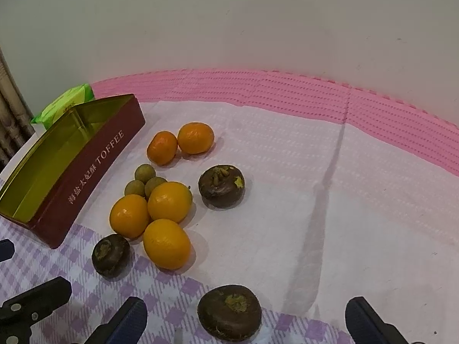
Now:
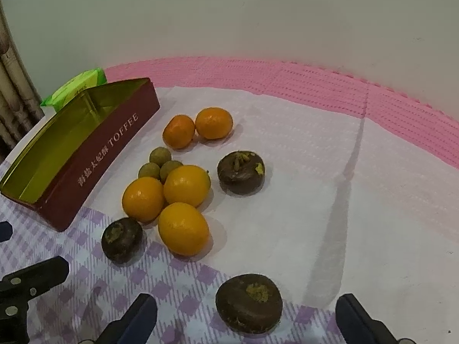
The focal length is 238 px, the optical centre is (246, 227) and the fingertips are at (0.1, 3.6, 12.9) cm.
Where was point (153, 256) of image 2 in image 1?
[141, 270]
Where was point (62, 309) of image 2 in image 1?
[58, 322]
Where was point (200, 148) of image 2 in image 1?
[183, 163]
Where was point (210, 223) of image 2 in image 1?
[192, 238]
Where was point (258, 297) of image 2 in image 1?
[237, 307]
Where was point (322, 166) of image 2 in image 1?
[301, 175]
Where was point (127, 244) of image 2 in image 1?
[115, 260]
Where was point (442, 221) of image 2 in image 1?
[427, 223]
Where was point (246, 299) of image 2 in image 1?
[225, 309]
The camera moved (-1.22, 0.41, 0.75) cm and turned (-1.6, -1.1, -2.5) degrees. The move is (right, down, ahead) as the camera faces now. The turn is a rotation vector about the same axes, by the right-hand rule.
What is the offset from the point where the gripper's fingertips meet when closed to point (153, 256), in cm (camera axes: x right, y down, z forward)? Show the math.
Match in image 1: (141, 270)
Lens distortion: too large to triangulate
Depth ≈ 17.4 cm
Right of the camera ≈ -7.2 cm
Down from the camera ≈ 2.3 cm
From the fingertips = (right, down, depth) - fingertips = (-7.2, 2.3, 17.4) - (0.1, 3.6, 12.9) = (-7.3, -1.3, 4.5) cm
Between the fingers? no
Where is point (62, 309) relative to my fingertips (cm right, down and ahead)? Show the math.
Match in image 1: (58, 322)
Lens distortion: too large to triangulate
Depth ≈ 14.8 cm
Right of the camera ≈ -15.7 cm
Down from the camera ≈ 7.1 cm
From the fingertips = (right, down, depth) - fingertips = (-15.7, 7.1, 14.8) - (0.1, 3.6, 12.9) = (-15.8, 3.5, 1.9) cm
Between the fingers? no
